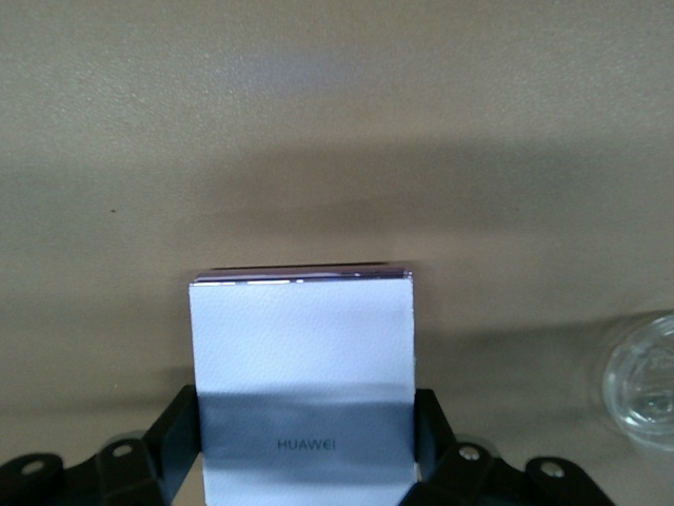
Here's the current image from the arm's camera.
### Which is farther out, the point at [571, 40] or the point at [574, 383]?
point at [574, 383]

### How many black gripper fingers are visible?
There are two black gripper fingers.

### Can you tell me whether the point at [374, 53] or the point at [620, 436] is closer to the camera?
point at [374, 53]

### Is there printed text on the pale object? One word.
Yes

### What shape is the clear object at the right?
Round, like a circle

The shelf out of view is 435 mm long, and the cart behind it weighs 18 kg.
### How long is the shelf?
The shelf is 435 mm long.

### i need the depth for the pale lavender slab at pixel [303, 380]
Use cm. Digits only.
13

